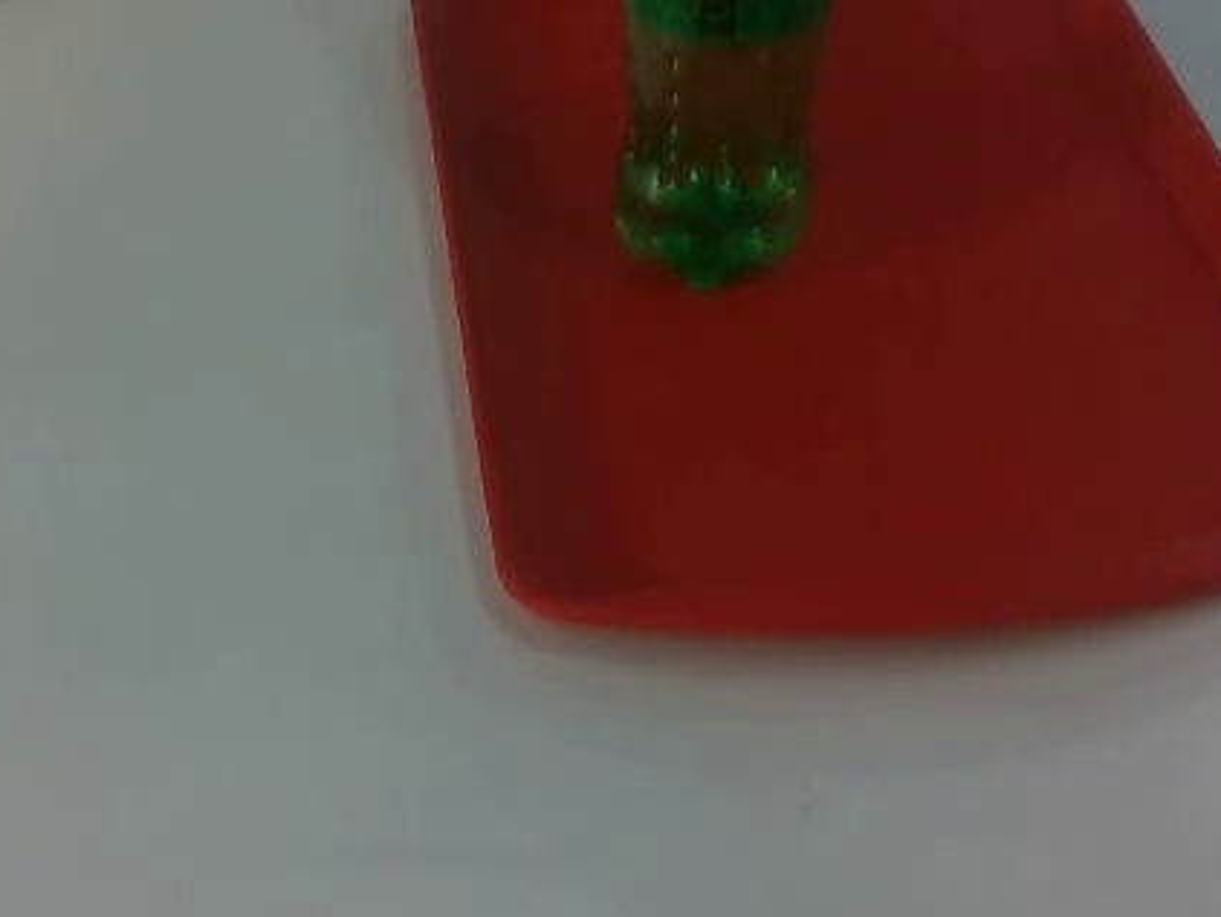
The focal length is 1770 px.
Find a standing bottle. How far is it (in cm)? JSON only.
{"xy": [719, 65], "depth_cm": 52.0}
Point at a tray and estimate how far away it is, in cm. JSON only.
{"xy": [959, 441], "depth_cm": 53.1}
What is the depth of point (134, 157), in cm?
65.2
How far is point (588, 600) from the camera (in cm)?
48.6
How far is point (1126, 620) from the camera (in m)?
0.488
